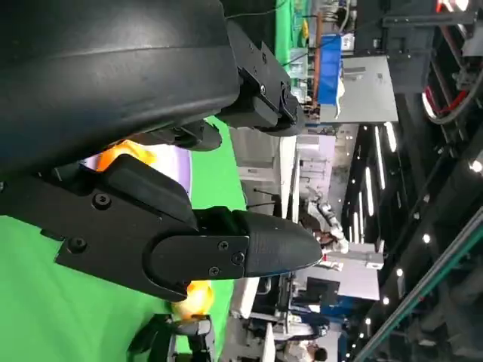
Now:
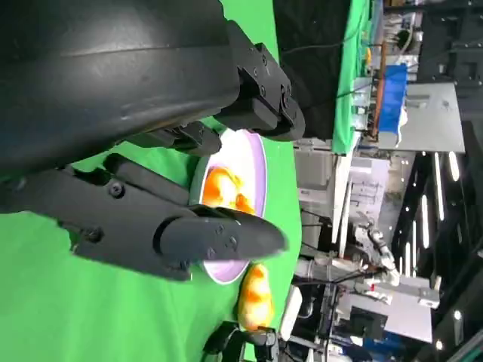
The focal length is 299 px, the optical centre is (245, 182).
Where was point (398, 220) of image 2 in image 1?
[346, 192]
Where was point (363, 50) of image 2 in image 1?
[298, 20]
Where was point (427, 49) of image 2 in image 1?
[361, 23]
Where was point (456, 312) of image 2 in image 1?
[399, 270]
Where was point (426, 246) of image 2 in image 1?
[371, 214]
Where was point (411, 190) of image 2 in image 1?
[356, 163]
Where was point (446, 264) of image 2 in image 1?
[389, 228]
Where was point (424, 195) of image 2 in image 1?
[367, 167]
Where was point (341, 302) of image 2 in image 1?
[298, 275]
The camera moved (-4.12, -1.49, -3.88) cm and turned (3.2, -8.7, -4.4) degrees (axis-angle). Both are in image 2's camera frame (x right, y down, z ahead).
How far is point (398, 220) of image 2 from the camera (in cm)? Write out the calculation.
In image 1: (346, 192)
Lens distortion: small
Without the rotation = (346, 192) rotated by (-3.2, 8.7, 4.4) degrees = (398, 220)
Disparity in x = 398 - 398 = 0 px, too small to triangulate
Estimated depth ≈ 636.6 cm
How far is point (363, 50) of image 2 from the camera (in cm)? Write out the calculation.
In image 1: (298, 20)
Lens distortion: small
Without the rotation = (298, 20) rotated by (-3.2, 8.7, 4.4) degrees = (356, 41)
Disparity in y = 41 - 50 = -9 px, too small to triangulate
Estimated depth ≈ 108.5 cm
